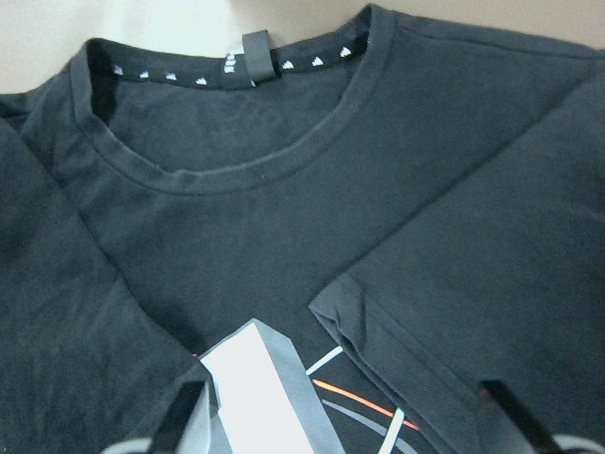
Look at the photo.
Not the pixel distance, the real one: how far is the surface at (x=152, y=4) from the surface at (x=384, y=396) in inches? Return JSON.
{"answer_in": 14.3}
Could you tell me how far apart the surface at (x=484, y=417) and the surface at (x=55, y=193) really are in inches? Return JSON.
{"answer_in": 12.5}
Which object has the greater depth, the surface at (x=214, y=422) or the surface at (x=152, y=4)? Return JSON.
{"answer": "surface at (x=152, y=4)"}
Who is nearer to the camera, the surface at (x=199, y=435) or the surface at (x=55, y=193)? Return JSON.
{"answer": "surface at (x=199, y=435)"}
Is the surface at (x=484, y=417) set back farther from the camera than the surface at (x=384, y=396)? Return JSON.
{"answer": false}
